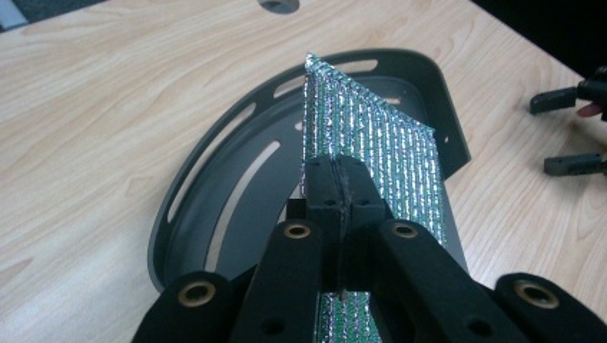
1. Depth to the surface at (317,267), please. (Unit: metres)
0.062
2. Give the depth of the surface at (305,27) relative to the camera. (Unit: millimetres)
343
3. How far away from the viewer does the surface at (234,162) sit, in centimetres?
24.4
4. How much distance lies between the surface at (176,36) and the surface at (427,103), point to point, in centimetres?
25.5
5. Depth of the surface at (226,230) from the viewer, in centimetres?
21.7
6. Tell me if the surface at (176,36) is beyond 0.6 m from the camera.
No
